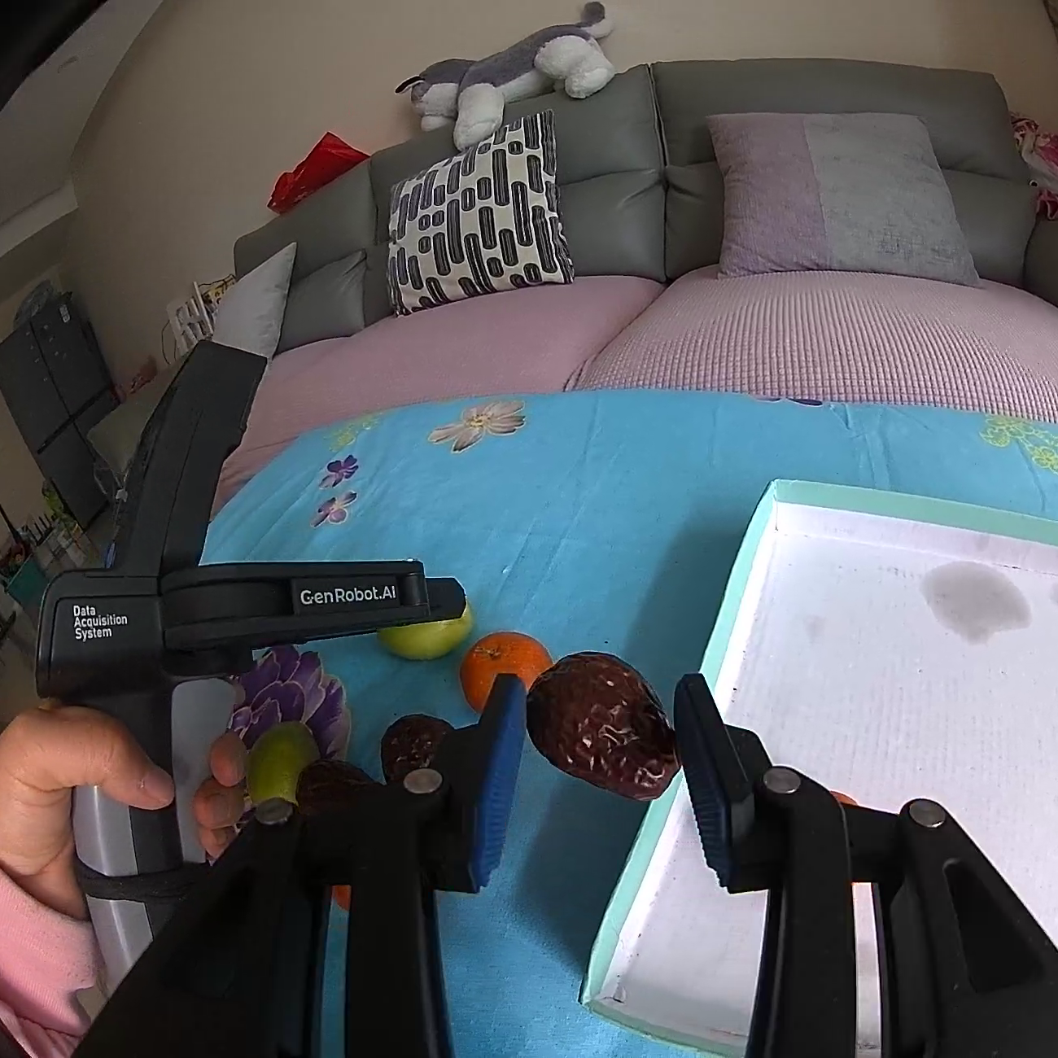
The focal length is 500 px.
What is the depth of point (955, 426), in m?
0.28
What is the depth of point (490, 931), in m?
0.14
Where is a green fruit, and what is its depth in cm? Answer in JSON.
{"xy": [427, 640], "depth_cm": 22.7}
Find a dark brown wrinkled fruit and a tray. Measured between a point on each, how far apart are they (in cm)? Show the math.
Dark brown wrinkled fruit: at (595, 718), depth ≈ 11.9 cm
Tray: at (933, 637), depth ≈ 17.9 cm
Gap across the image ≈ 14.7 cm
Depth gap = 17.9 − 11.9 = 6.0 cm
Straight-line distance = √(gap across the image² + depth gap²) = √(14.7² + 6.0²) = 15.9 cm
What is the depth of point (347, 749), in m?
0.20
